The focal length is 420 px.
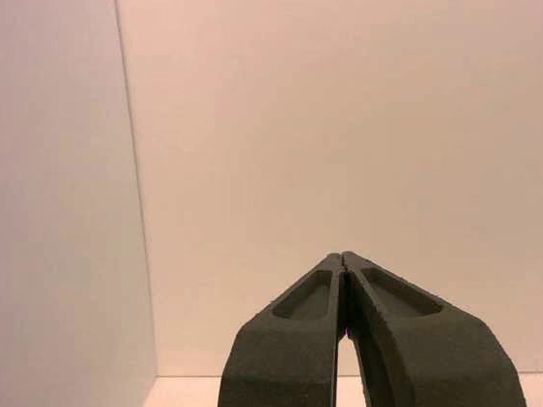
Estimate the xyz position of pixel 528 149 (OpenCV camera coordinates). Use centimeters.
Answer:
(36.7, -7.8, 56.3)

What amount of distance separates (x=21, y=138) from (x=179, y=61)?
23.7cm

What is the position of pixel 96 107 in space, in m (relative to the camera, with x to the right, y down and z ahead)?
(-0.214, -0.119, 0.541)

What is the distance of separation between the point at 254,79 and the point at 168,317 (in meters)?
0.40

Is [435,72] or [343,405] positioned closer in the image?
[435,72]

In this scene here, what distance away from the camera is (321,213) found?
622 mm

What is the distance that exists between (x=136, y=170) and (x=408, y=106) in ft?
1.31

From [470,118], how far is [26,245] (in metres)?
0.55

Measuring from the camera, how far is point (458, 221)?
60.3cm

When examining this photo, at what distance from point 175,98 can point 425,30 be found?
1.158 feet

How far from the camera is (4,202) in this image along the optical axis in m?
0.41

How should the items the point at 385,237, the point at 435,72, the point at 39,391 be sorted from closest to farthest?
1. the point at 39,391
2. the point at 435,72
3. the point at 385,237

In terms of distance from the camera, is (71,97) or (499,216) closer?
(71,97)

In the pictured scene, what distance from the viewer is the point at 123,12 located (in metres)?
0.58

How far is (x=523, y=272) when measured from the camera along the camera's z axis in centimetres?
61.4

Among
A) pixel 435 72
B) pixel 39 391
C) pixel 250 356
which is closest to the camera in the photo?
pixel 250 356

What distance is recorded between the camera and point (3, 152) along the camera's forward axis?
1.320 feet

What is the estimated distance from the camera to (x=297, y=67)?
56.9 centimetres

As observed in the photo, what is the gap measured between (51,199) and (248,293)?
31.9 cm

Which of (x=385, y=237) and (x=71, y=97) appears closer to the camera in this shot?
(x=71, y=97)

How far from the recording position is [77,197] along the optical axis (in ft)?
1.67

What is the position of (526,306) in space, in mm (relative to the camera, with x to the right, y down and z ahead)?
(404, 164, 629)

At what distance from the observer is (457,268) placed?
0.62 metres
